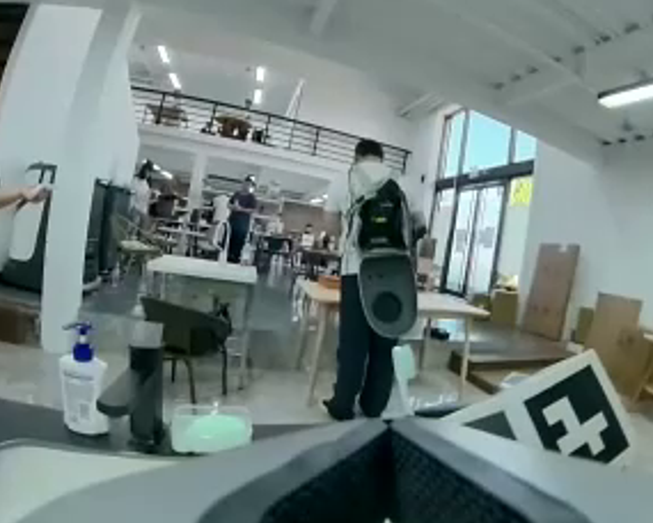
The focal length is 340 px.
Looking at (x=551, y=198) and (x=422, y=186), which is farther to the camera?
(x=422, y=186)

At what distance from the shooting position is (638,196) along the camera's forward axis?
8.636 ft

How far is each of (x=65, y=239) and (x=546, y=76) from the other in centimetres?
383.9

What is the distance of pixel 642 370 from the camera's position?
2.300m

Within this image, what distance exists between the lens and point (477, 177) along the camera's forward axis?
406.8 cm

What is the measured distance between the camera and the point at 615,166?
285.3 cm

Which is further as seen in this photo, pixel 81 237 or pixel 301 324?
pixel 301 324

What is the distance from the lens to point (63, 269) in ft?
6.923

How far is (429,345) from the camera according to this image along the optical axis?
2920mm

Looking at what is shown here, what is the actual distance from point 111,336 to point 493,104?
3.632 metres

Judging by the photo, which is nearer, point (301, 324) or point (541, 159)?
point (301, 324)

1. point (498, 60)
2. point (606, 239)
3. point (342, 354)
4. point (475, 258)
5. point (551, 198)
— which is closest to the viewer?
point (342, 354)

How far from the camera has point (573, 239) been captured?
3.302 m

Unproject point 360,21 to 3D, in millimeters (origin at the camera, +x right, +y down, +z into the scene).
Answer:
(203, -1751, 2211)

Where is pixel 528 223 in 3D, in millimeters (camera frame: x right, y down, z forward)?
(2440, -462, 3741)

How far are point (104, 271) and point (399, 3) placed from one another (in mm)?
3161

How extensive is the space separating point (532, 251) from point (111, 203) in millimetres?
4539

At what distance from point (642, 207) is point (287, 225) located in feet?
12.829

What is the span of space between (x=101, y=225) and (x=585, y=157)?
15.958 feet

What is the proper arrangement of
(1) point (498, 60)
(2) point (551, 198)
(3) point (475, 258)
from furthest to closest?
(3) point (475, 258) > (2) point (551, 198) > (1) point (498, 60)

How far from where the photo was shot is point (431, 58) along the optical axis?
8.264 feet

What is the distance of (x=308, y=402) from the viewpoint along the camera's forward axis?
6.791 ft

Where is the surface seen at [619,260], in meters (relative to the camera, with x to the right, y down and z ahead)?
(3.014, 0.002, 2.813)
